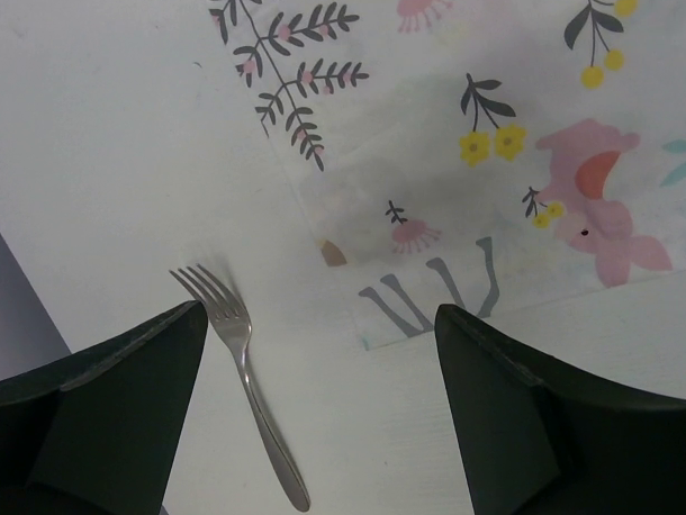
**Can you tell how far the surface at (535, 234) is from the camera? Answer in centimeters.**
20.0

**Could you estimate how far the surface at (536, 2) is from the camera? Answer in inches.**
6.7

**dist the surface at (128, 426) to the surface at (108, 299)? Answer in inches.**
8.6

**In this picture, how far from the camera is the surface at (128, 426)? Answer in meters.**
0.096

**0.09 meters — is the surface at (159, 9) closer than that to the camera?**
no

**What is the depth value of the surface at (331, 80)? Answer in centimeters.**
20.2

